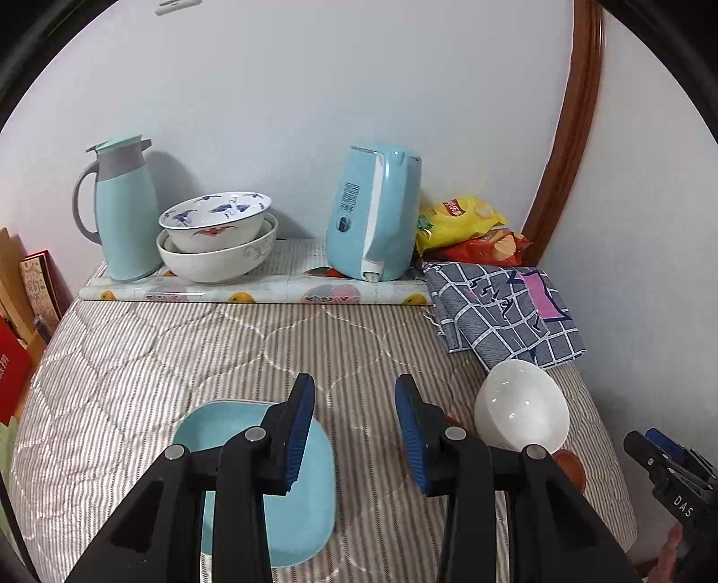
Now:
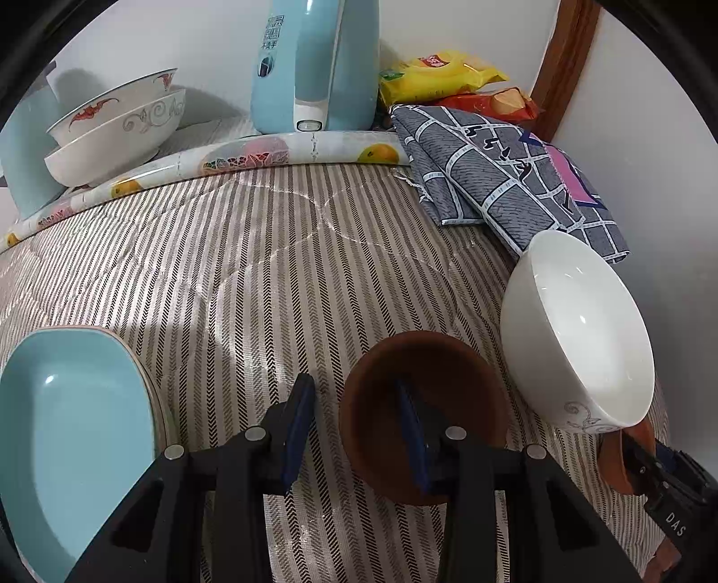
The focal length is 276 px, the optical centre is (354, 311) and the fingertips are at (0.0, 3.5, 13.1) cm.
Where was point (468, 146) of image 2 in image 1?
[468, 306]
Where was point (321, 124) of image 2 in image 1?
[379, 275]
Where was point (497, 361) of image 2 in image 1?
[473, 430]
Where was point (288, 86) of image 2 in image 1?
[359, 245]
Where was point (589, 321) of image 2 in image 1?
[530, 408]
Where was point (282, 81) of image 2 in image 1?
[355, 240]
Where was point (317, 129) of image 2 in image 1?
[377, 280]
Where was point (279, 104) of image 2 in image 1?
[352, 256]
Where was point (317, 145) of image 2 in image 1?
[378, 294]
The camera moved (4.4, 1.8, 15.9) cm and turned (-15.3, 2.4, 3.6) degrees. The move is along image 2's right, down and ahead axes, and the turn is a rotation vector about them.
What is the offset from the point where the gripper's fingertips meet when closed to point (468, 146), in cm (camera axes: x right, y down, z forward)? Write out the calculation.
In image 1: (468, 306)
Lens distortion: too large to triangulate
Depth by eye ≈ 16.5 cm
Right of the camera ≈ 8.5 cm
Down from the camera ≈ -12.3 cm
Offset = (right, down, depth) - fingertips = (8.5, -12.3, 16.5) - (0.0, 3.5, 13.1) = (8.5, -15.8, 3.4) cm
Between the fingers? no
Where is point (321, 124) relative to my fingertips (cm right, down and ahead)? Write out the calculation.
In image 1: (379, 275)
Lens distortion: too large to triangulate
Depth by eye ≈ 21.8 cm
Right of the camera ≈ -3.2 cm
Down from the camera ≈ -17.9 cm
Offset = (right, down, depth) - fingertips = (-3.2, -17.9, 21.8) - (0.0, 3.5, 13.1) = (-3.2, -21.4, 8.7) cm
Between the fingers? no
